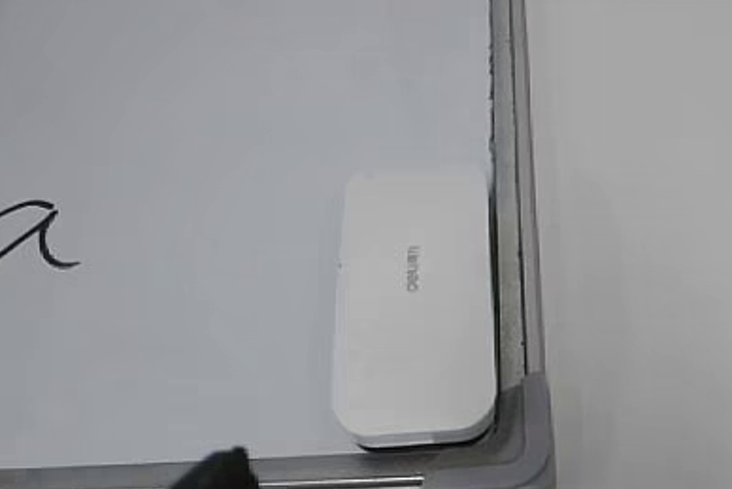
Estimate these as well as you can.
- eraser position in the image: (410,301)
